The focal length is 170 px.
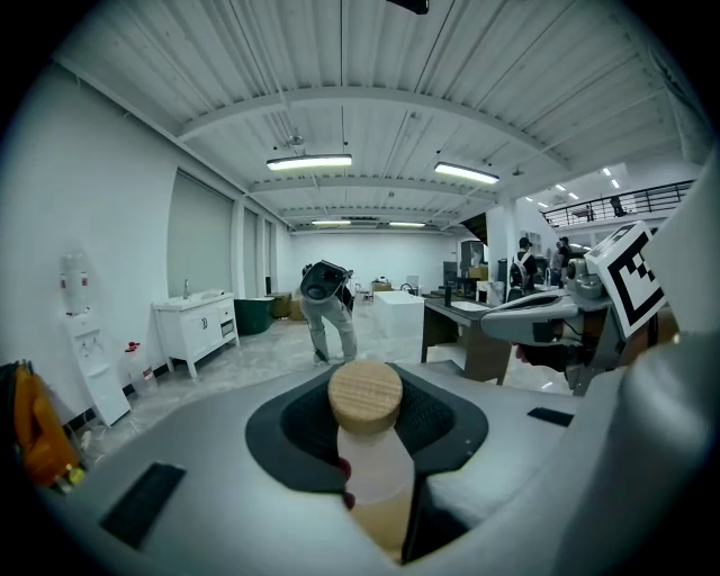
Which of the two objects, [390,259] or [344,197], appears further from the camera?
[390,259]

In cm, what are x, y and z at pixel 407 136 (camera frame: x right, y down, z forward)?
(66.8, -205.1, 191.6)

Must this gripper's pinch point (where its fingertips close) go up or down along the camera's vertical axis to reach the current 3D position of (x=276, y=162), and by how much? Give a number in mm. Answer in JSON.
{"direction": "up", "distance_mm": 1719}

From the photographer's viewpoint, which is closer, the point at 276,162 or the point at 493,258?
the point at 276,162

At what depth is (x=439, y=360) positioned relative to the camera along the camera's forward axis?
6.097ft

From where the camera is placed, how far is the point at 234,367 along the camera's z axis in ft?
5.371

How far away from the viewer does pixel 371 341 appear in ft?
8.535

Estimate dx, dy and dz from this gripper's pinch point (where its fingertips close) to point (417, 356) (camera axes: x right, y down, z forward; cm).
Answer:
(74.6, 92.9, 194.7)

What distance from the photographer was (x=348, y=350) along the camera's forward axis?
1912 mm

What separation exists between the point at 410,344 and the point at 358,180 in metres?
3.176

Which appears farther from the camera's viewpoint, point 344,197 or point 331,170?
point 344,197

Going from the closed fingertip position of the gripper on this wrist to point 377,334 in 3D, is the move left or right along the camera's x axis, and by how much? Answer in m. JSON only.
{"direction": "right", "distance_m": 0.288}

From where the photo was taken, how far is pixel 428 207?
4726 mm

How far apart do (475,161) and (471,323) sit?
2.955 meters

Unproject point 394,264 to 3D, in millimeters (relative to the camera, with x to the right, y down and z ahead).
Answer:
(1106, -544, 5465)

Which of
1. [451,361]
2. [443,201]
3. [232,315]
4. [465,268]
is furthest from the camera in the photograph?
[465,268]

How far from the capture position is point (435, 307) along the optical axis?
1.586 metres

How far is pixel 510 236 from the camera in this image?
301.3cm

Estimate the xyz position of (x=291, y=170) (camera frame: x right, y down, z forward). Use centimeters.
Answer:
(-128.1, -208.0, 271.1)

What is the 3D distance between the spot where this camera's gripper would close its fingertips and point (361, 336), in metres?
2.835

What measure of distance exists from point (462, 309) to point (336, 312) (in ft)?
3.775

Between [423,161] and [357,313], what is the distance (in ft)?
12.216

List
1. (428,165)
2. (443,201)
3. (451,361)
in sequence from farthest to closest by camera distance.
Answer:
(443,201)
(428,165)
(451,361)

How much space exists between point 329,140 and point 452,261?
16.990ft

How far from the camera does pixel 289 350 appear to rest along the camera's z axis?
7.349ft

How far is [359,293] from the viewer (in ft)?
18.064

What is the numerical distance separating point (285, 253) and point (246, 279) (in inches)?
73.41
